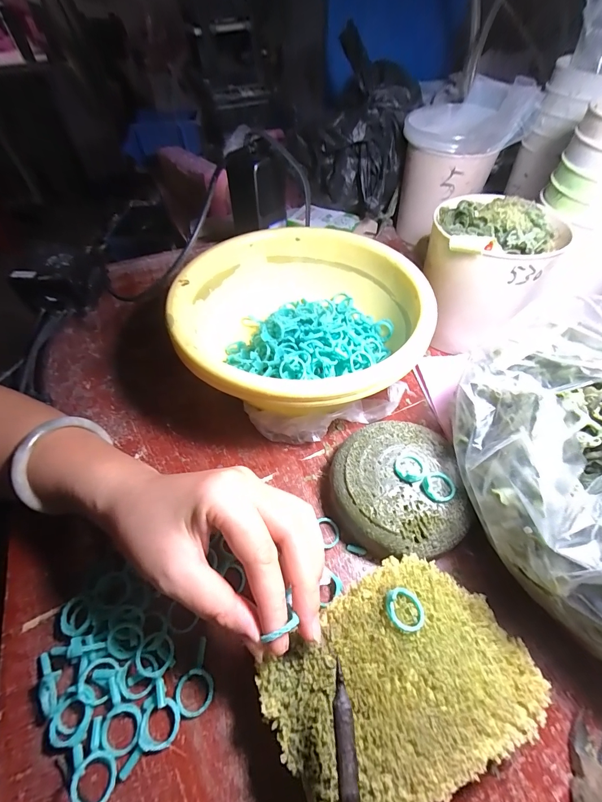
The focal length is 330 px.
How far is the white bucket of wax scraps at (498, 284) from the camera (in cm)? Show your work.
Opposite edges: (471, 194), (471, 350)
Physical span ≈ 15.5 cm
Span in pixels = 350 − 194 = 156 px
Depth = focal length × physical span / span in pixels = 330 × 15.5 / 156 = 32.8 cm
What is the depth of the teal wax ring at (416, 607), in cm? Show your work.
Opposite edges: (404, 587), (404, 633)
Physical span ≈ 2.6 cm
Span in pixels = 633 − 587 = 46 px
Depth = focal length × physical span / span in pixels = 330 × 2.6 / 46 = 18.7 cm
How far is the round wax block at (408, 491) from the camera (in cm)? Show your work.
Opposite edges: (328, 492), (466, 493)
Physical span ≈ 10.6 cm
Span in pixels = √((466 − 328)² + (493 − 492)²) = 138 px
Depth = focal length × physical span / span in pixels = 330 × 10.6 / 138 = 25.3 cm
